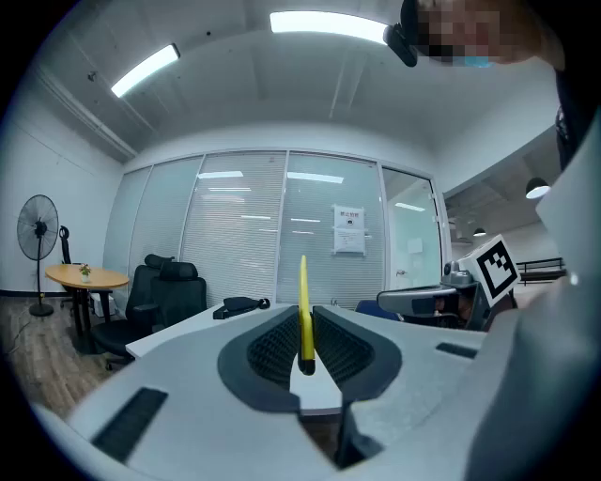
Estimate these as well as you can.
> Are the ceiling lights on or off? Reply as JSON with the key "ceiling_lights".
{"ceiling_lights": "on"}
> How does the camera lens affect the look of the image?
Strong fisheye distortion with dark corners
> Find the depth of pixel <291, 198>.
4.4 feet or so.
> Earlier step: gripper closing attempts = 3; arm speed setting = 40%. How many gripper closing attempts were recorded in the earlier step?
3 attempts
> How far back from the lens is pixel <338, 283>?
It's roughly 4.1 feet from the lens.
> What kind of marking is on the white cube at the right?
A black and white square fiducial marker
